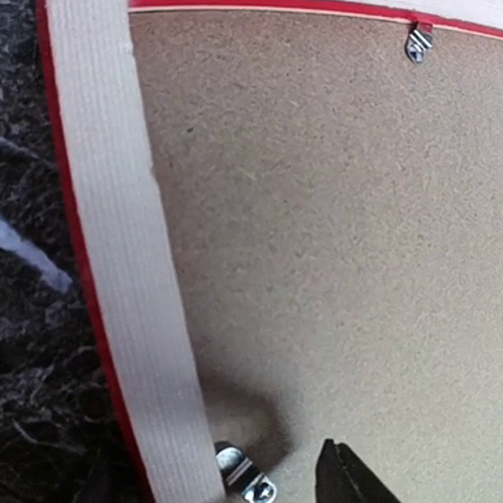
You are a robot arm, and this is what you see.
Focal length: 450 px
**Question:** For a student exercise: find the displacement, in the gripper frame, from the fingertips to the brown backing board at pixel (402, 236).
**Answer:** Right 5.8 cm, then up 3.3 cm, then forward 5.6 cm

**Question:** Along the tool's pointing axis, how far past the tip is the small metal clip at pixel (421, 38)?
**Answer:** About 8.8 cm

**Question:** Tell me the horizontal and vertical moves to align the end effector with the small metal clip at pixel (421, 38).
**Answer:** Right 7.3 cm, then up 9.4 cm

